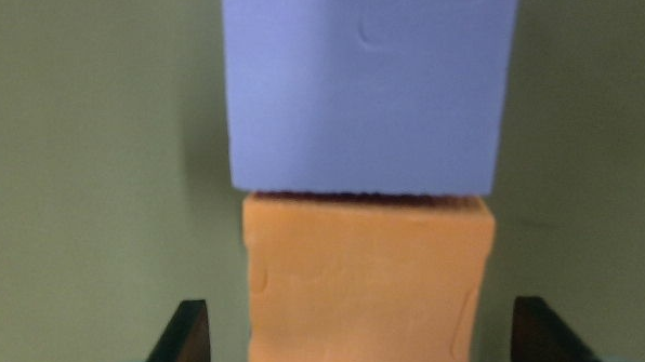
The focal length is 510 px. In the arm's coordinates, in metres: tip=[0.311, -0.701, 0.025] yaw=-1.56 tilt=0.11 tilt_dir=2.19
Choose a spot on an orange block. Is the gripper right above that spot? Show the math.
Orange block: at (366, 281)
Spot straight below the gripper: (360, 308)
Gap right in the image ≈ 0.003 m
Gap up in the image ≈ 0.027 m
Image right, in the arm's axes = (cos(yaw), sin(yaw)) = (cos(-1.56), sin(-1.56)) = (0.011, -1.000)
Image up, in the arm's axes = (-sin(yaw), cos(yaw)) = (1.000, 0.011)
Move = gap right · image right + gap up · image up = 0.003 · (0.011, -1.000) + 0.027 · (1.000, 0.011) = (0.027, -0.003) m
Goal = tip + move = (0.311, -0.701) + (0.027, -0.003) = (0.338, -0.704) m
Length of the move = √(0.027² + (-0.003)²) = 0.027 m
Lined up (within 0.02 m)? 0.027 ≥ 0.02, so no
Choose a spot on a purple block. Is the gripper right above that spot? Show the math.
Purple block: at (369, 35)
Spot straight below the gripper: (360, 308)
Gap right in the image ≈ 0.004 m
Gap up in the image ≈ 0.082 m
Image right, in the arm's axes = (cos(yaw), sin(yaw)) = (cos(-1.56), sin(-1.56)) = (0.011, -1.000)
Image up, in the arm's axes = (-sin(yaw), cos(yaw)) = (1.000, 0.011)
Move = gap right · image right + gap up · image up = 0.004 · (0.011, -1.000) + 0.082 · (1.000, 0.011) = (0.082, -0.003) m
Goal = tip + move = (0.311, -0.701) + (0.082, -0.003) = (0.393, -0.704) m
Length of the move = √(0.082² + (-0.003)²) = 0.082 m
Lined up (within 0.02 m)? 0.082 ≥ 0.02, so no
